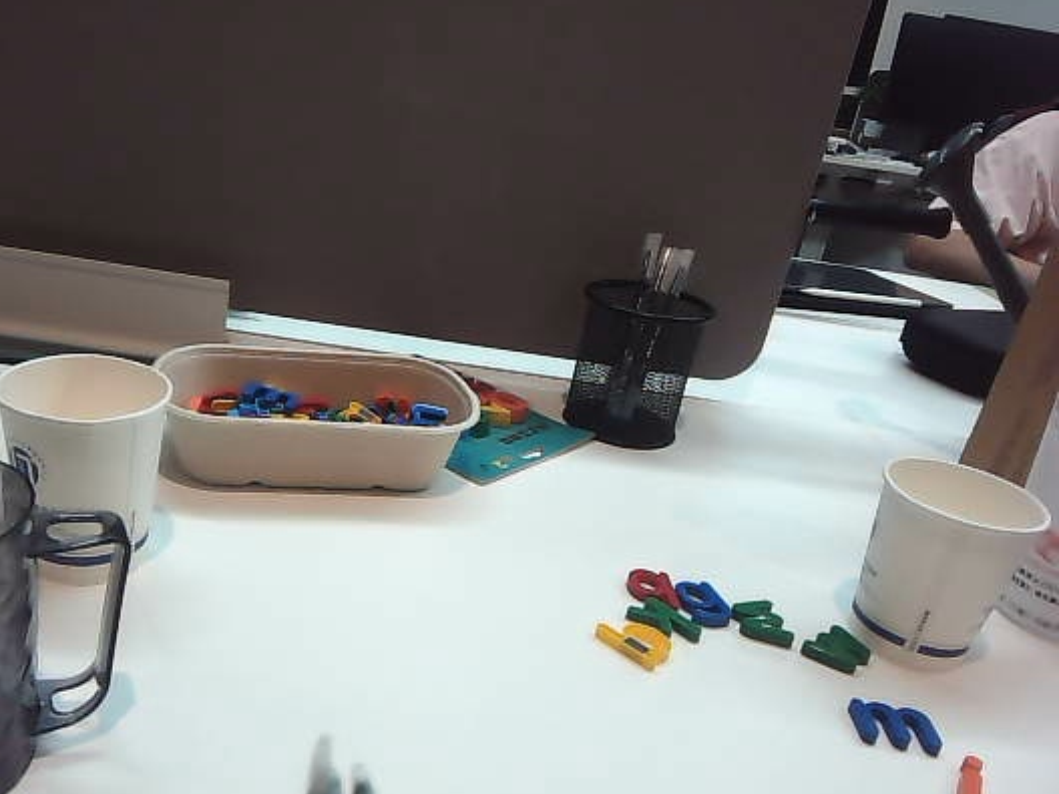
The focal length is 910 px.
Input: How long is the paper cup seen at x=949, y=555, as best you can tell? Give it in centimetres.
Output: 10
